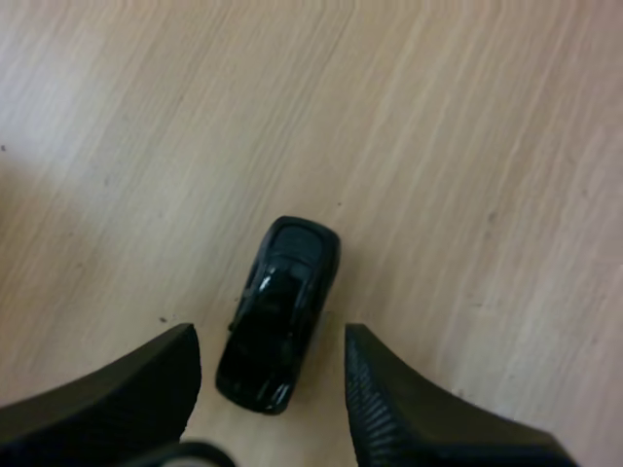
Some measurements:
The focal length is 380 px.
### What would the car measure tip to tip?
2.6 in

### How wide does the car measure?
1.1 in

### Estimate the distance between the camera and the car.
4.9 in

